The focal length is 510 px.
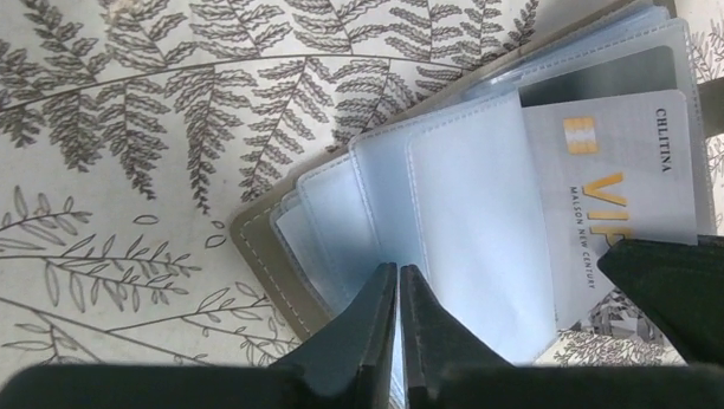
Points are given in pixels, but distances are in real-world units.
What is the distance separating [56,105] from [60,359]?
0.190 feet

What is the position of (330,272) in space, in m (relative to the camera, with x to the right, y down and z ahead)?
(-0.008, 0.019, 0.143)

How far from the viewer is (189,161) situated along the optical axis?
0.125m

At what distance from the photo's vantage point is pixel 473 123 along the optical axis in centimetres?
14.0

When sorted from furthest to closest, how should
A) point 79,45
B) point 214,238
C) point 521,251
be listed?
point 521,251
point 214,238
point 79,45

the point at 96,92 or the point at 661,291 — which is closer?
the point at 96,92

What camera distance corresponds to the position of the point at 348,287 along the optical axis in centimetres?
14.6

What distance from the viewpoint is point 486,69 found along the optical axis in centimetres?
15.6

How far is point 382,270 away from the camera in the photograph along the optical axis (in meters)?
0.138

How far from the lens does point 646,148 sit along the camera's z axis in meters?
0.130

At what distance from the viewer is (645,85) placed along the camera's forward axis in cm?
13.8

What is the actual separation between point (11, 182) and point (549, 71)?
13.6cm

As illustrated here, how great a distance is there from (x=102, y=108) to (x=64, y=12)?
0.065 feet

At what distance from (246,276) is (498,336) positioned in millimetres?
82

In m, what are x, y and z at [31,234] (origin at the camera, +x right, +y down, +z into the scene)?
(-0.071, 0.007, 0.115)

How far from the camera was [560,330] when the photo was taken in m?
0.177

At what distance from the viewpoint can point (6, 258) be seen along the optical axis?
0.114 meters

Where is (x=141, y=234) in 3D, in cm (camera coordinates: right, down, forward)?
(-5.2, 0.7, 12.4)

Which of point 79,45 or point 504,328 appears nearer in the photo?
point 79,45

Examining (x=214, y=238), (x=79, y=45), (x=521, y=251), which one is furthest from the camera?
(x=521, y=251)

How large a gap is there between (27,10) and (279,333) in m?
0.095

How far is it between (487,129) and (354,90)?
0.039 m

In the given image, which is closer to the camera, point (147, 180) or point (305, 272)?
point (147, 180)
